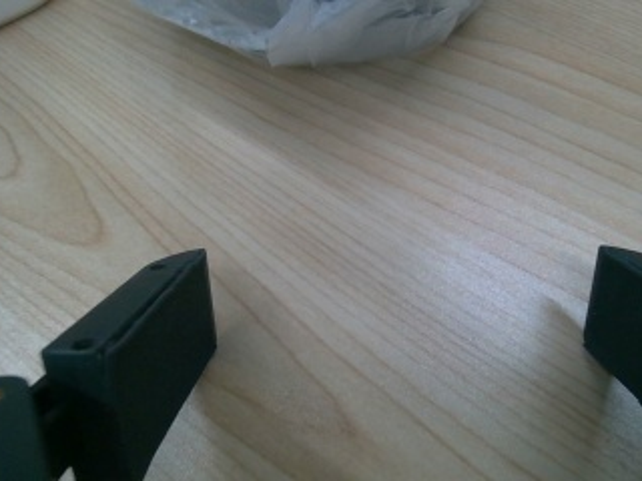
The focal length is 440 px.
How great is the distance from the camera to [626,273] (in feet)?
0.233

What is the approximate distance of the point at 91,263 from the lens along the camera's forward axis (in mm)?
115

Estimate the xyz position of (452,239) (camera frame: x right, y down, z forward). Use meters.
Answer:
(0.034, 0.000, 0.110)

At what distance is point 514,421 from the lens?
88 millimetres

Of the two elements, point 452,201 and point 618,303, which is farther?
point 452,201

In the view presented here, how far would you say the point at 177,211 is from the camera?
0.121m

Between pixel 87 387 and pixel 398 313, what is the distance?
6.5 centimetres

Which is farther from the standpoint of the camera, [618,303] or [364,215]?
[364,215]

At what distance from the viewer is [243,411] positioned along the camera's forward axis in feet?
0.311

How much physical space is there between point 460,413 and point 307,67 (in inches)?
4.45

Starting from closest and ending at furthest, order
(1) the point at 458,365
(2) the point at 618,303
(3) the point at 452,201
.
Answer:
1. (2) the point at 618,303
2. (1) the point at 458,365
3. (3) the point at 452,201

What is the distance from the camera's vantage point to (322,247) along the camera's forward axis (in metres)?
0.112

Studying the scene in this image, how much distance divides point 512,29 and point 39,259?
161mm

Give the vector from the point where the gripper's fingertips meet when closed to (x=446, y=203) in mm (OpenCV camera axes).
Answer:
(14, -16, 4)

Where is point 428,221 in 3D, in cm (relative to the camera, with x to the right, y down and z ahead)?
(2.8, -0.5, 11.3)

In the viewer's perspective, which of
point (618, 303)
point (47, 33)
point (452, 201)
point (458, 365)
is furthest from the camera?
point (47, 33)

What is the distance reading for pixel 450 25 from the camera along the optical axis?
0.136 meters

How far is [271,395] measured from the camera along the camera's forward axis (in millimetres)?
96

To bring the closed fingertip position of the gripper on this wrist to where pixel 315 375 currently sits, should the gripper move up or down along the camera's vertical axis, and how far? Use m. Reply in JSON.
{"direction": "down", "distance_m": 0.023}

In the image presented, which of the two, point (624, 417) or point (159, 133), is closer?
point (624, 417)

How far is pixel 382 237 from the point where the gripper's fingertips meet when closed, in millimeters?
8

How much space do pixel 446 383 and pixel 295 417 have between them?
0.033 meters

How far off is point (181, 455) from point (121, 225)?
0.061 metres

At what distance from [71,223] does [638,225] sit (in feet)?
0.492

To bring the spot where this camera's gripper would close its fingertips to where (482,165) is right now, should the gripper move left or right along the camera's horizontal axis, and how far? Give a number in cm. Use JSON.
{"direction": "right", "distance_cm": 2.6}

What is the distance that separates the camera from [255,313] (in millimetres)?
105

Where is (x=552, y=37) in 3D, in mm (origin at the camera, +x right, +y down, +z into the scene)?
(80, -70, 143)
